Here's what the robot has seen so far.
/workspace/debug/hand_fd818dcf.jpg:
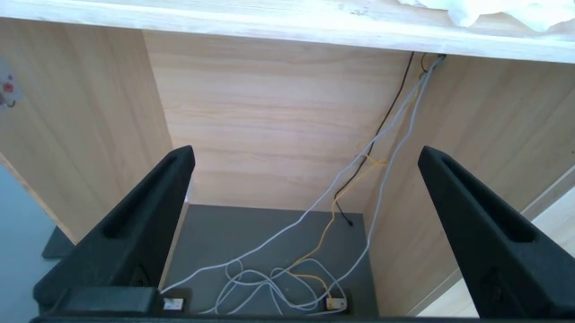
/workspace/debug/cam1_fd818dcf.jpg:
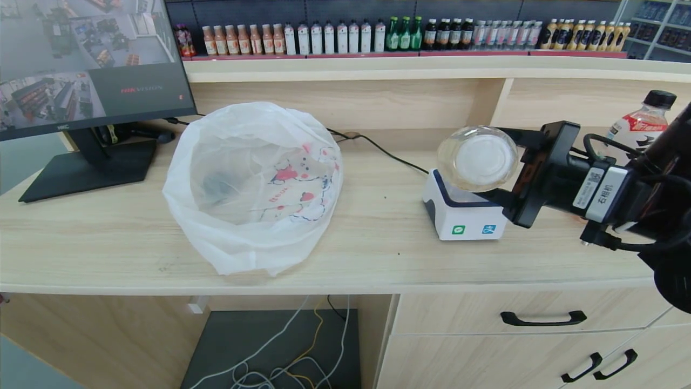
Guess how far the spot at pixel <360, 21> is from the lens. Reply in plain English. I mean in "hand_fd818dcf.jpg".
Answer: 0.244 meters from the camera.
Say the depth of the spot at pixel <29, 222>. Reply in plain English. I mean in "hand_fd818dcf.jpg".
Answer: Close to 1.096 meters.
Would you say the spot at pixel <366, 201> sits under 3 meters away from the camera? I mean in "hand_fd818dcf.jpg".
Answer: yep
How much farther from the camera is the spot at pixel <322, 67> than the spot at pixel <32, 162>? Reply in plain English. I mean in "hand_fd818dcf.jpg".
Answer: Around 0.346 meters deeper.
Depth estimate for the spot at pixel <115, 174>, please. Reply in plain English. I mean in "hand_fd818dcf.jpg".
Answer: I'd say 0.664 meters.
